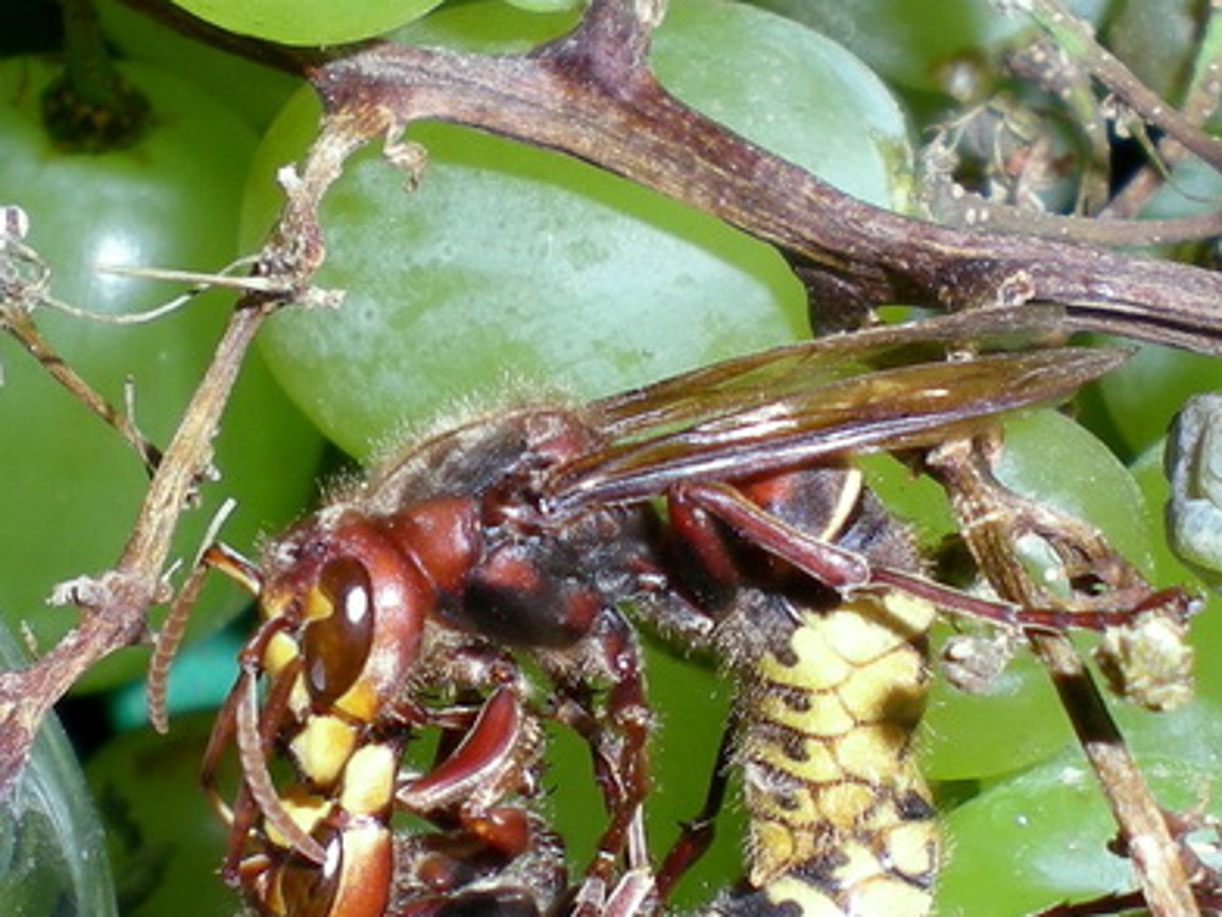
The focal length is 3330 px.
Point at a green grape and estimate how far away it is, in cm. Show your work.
Pixel: (14, 403)
Edge pixels: (45, 60), (101, 684)
Size in pixels = sqrt((101 - 45)^2 + (684 - 60)^2) = 627 px
Real size: about 2.1 cm
Depth = focal length * real size / size in pixels = 3330 * 2.1 / 627 = 11.2 cm
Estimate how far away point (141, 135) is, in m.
0.113
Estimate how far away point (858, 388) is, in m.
0.094
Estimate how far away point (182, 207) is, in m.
0.112
